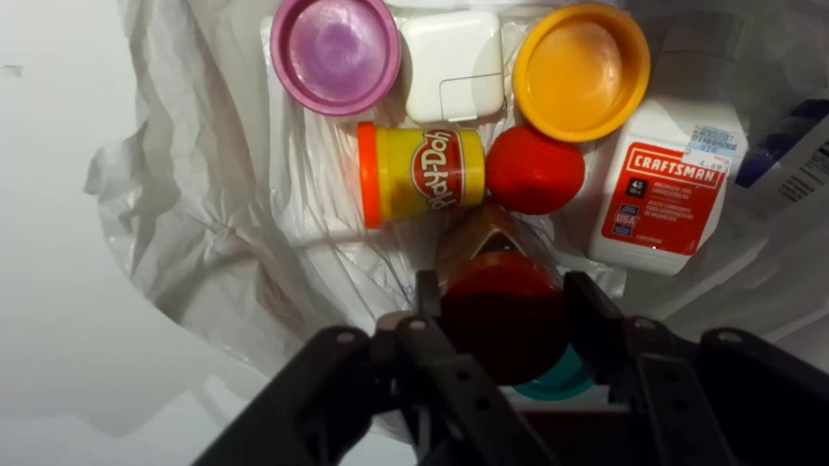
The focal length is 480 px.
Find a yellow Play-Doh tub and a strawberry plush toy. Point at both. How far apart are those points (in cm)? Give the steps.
Yellow Play-Doh tub: at (421, 169), depth ~ 20.8 cm
Strawberry plush toy: at (534, 169), depth ~ 20.5 cm
Gap across the image ~ 4.9 cm
Depth gap = 20.8 - 20.5 = 0.3 cm
Distance = sqrt(gap across the image**2 + depth gap**2) = sqrt(4.9**2 + 0.3**2) = 4.9 cm
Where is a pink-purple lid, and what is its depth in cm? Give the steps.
Pixel: (335, 54)
Opposite edges: (271, 58), (401, 58)
Span in the image = 401 - 271 = 130 px
Physical span ~ 5.0 cm
Distance from the camera = focal length * physical span / span in the image = 480 * 5.0 / 130 = 18.5 cm
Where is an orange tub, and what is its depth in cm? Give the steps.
Pixel: (582, 71)
Opposite edges: (526, 37), (637, 106)
Span in the image = sqrt((637 - 526)**2 + (106 - 37)**2) = 131 px
Physical span ~ 5.1 cm
Distance from the camera = focal length * physical span / span in the image = 480 * 5.1 / 131 = 18.7 cm
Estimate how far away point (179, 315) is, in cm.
16.6
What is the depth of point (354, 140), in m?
0.24
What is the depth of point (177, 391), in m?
0.30
